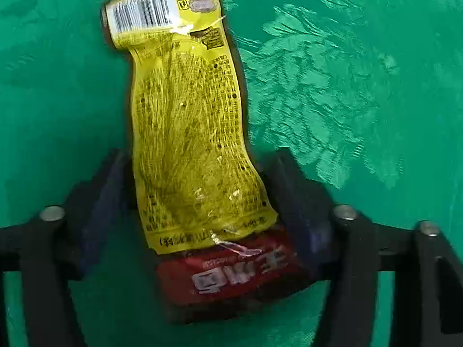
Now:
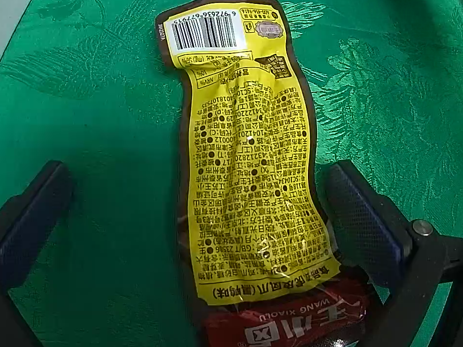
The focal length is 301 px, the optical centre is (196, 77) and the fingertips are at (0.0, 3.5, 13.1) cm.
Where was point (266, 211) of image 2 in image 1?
[200, 166]
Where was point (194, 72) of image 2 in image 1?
[135, 50]
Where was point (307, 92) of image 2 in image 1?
[237, 58]
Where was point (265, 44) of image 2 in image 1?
[199, 19]
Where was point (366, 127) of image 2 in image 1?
[301, 87]
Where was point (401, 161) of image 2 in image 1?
[339, 117]
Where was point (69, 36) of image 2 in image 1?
[29, 31]
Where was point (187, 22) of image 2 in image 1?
[126, 6]
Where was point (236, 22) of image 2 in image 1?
[170, 1]
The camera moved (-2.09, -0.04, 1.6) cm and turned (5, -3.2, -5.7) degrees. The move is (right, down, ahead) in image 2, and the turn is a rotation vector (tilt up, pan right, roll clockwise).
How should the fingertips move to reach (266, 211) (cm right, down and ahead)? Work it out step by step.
Same point in image 1: (200, 166)
Lens distortion: too large to triangulate
Depth by eye ≈ 9.3 cm
Right of the camera ≈ 2.4 cm
Down from the camera ≈ 4.5 cm
Offset = (right, down, depth) - fingertips = (2.4, 4.5, 9.3) - (0.0, 3.5, 13.1) = (2.4, 1.0, -3.8) cm
Between the fingers? maybe
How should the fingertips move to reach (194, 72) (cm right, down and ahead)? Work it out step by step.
Same point in image 1: (135, 50)
Lens distortion: small
Without the rotation = (135, 50) rotated by (-5, 3.2, 5.7) degrees = (154, 71)
Parallax in x = 154 - 194 = -40 px
Pixels from centre = 154 - 196 = -42 px
Depth = (focal length × move right - pixels from centre × move ahead) / parallax = (301 × (-2.09) - (-42) × 1.6) / (-40) = (-629.09 - (-67.2)) / (-40) = -561.89 / (-40) = 14.0 cm
Right of the camera = (x - centre x) × depth / focal length = (194 - 196) × 14.0 / 301 = -0.1 cm
Down from the camera = (y - centre y) × depth / focal length = (72 - 77) × 14.0 / 301 = -0.2 cm
Offset = (right, down, depth) - fingertips = (-0.1, -0.2, 14.0) - (0.0, 3.5, 13.1) = (-0.1, -3.7, 0.9) cm
Between the fingers? no
